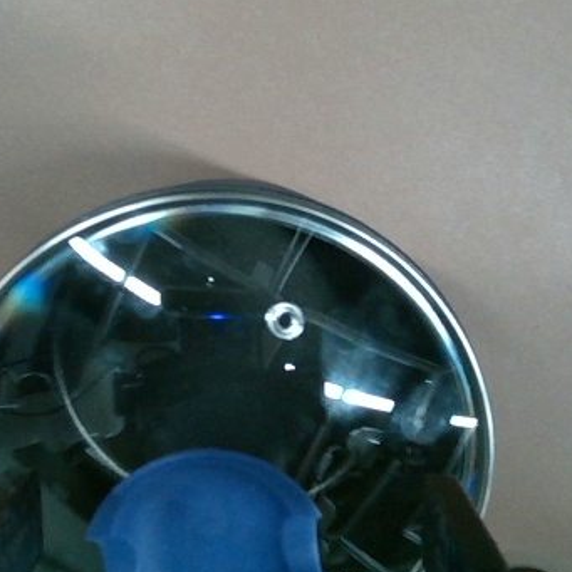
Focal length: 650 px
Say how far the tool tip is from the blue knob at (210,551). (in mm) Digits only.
11
